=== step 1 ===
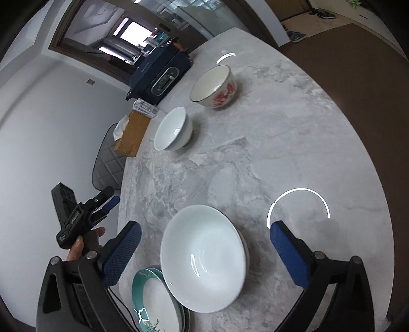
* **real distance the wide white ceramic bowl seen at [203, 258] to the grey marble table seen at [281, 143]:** 228 mm
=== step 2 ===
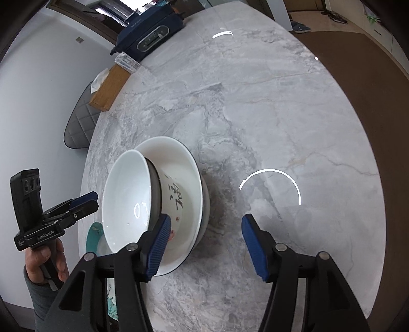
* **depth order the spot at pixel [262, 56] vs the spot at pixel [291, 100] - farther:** The spot at pixel [262, 56]
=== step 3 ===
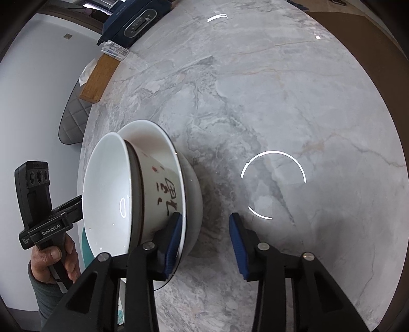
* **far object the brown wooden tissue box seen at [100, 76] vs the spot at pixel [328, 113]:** The brown wooden tissue box seen at [100, 76]
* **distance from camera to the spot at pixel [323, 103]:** 95 mm
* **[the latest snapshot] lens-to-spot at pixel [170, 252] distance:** 74 mm
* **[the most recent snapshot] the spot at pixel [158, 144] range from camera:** 129 mm
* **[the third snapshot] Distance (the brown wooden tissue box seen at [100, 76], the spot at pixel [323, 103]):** 685 mm
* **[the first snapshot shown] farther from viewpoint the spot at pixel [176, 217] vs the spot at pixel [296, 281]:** The spot at pixel [176, 217]
